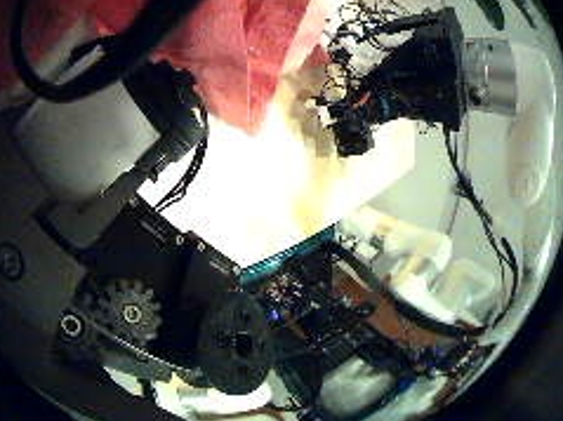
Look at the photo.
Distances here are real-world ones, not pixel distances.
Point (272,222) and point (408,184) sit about 46.0 inches from each other.
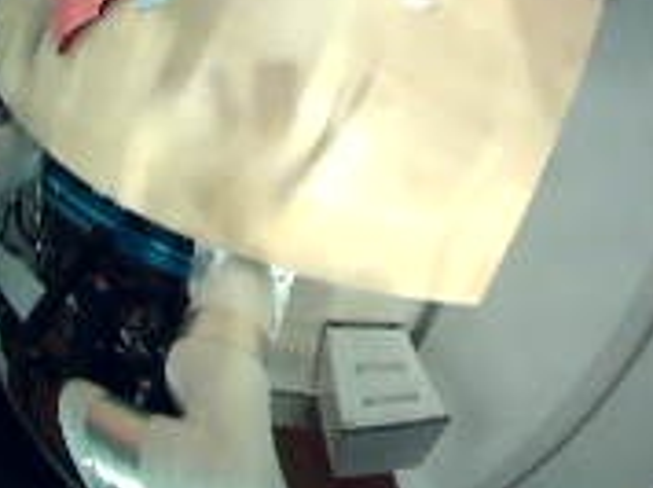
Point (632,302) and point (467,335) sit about 24.9 inches from each other.
